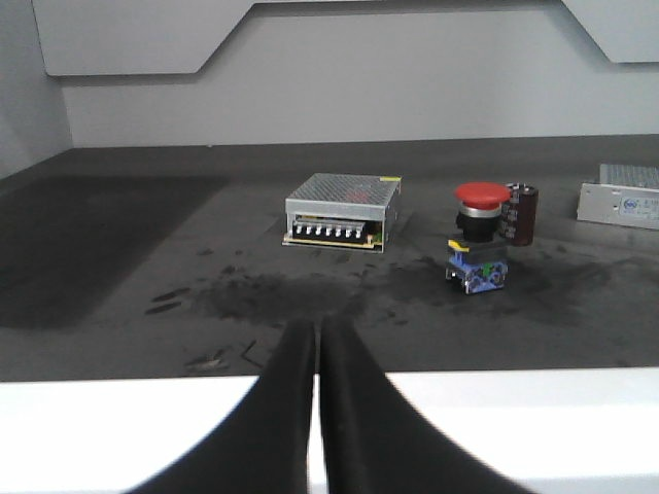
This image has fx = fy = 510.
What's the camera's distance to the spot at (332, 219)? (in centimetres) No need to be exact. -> 48 centimetres
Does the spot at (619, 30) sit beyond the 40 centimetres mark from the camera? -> yes
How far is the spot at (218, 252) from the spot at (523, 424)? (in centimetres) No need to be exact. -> 31 centimetres
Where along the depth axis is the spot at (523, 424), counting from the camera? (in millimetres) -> 225 millimetres
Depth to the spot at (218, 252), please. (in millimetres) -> 473 millimetres
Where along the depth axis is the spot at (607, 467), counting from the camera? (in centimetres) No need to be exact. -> 21 centimetres
